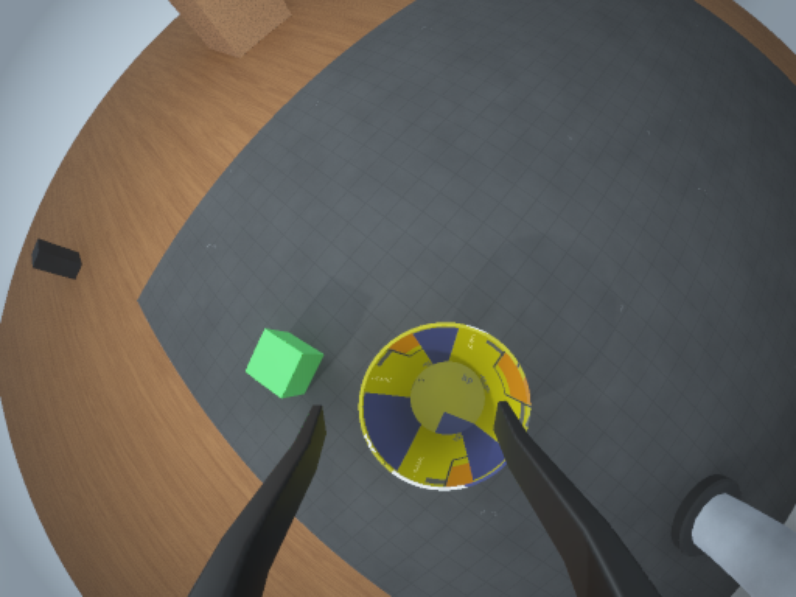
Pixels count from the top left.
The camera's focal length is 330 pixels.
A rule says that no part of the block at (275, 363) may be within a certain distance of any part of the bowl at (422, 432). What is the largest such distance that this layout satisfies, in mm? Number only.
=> 62
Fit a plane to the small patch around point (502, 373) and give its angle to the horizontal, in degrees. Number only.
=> 68
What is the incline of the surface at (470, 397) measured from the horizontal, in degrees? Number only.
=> 0
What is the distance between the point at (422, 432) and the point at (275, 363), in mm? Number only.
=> 132
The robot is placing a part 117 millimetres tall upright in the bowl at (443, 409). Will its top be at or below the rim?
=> nope
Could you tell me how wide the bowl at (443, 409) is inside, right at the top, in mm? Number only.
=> 110
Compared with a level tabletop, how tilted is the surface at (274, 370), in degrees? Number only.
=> 0
